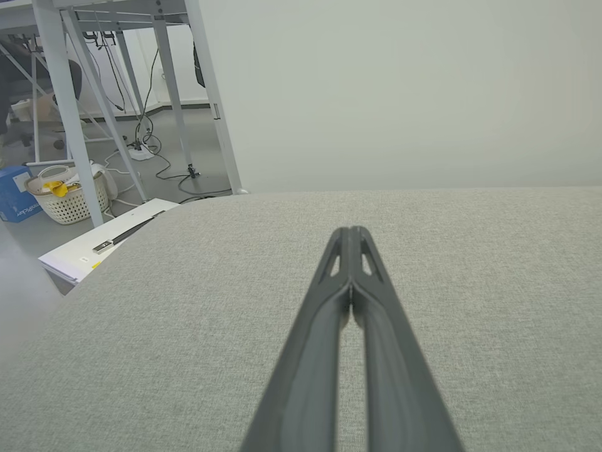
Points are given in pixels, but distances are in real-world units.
1. how far between the spot at [177, 141] and the spot at [529, 72]
Round it. Write numbers in words.
One hundred ninety-one centimetres.
2. Say how far the blue box located at [7, 191] is from the spot at [89, 358]. Round it. Write numbers in words.
One hundred twenty-three centimetres.
3. I want to know how far the white basket located at [71, 197] is from the camera. Round it. Write numbers in words.
One hundred nine centimetres.
4. Work out how far the spot at [300, 280] is from the camera's viewpoint. Round it. Write numbers in words.
Twenty-nine centimetres.
5. Are the camera and the blue box located at [7, 191] separated by more than 53 centimetres?
Yes.
6. The spot at [311, 256] from the white basket located at [71, 197], distance? Round it. Write numbers in words.
One hundred ten centimetres.
7. Give the depth of the spot at [177, 141] relative to the camera. Round it. Write numbers in words.
One hundred ninety-nine centimetres.
